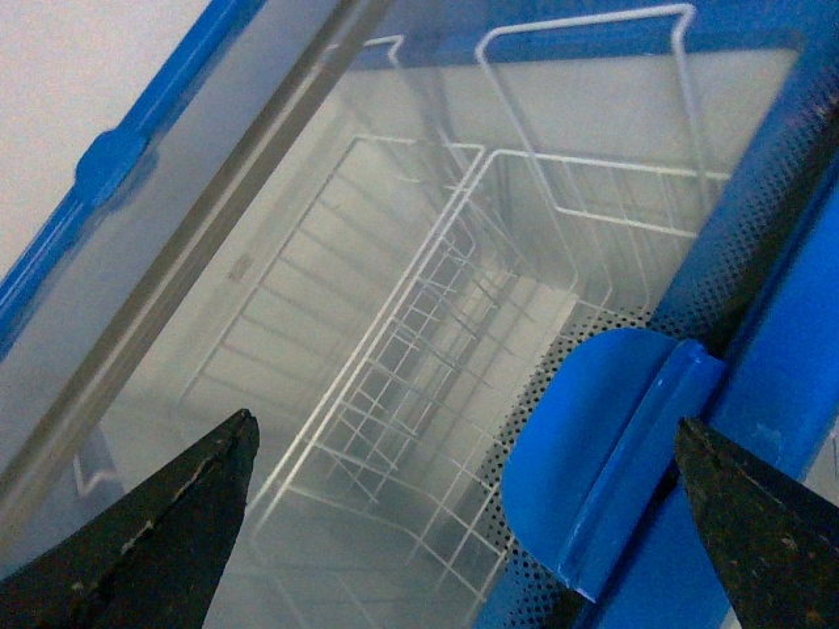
**Question:** Along the gripper's forward direction, how far do the fingertips have left to the blue lid handle near column 616, row 457?
A) 0.052 m
B) 0.026 m
C) 0.209 m
D) 0.104 m
**Answer:** B

**Question:** Tell me whether the blue lid handle near column 616, row 457 is above or below the gripper axis in the wrist view, and how far.
A) up by 0.032 m
B) down by 0.032 m
**Answer:** B

**Question:** how much to nudge the hand left or right for the blue lid handle near column 616, row 457
A) right by 0.044 m
B) left by 0.044 m
**Answer:** A

